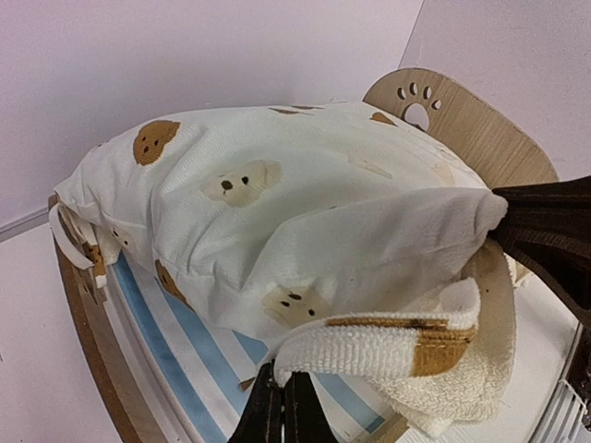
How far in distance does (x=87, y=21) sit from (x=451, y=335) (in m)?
0.47

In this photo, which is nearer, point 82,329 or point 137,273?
point 82,329

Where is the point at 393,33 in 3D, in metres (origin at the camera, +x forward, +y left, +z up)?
(0.648, -0.262, 0.446)

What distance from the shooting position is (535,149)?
0.988 feet

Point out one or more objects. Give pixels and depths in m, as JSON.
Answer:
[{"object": "paw-cut end board", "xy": [463, 121], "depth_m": 0.371}]

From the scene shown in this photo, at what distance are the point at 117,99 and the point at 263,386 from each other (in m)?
0.47

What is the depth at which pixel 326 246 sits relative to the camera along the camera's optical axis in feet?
0.38

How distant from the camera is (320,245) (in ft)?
0.38

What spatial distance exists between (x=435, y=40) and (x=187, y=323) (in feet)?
2.63

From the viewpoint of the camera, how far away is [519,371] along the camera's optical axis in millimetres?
370

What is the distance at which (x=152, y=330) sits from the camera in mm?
253

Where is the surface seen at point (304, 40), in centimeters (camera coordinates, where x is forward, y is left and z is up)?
(52.9, -3.3, 33.2)

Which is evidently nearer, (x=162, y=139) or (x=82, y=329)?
(x=162, y=139)

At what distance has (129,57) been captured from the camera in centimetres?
37.0

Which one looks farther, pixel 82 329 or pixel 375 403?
pixel 375 403

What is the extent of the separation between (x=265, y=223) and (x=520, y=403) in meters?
0.51

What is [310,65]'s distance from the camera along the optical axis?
1.928 ft

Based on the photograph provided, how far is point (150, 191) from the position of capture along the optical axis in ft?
0.52
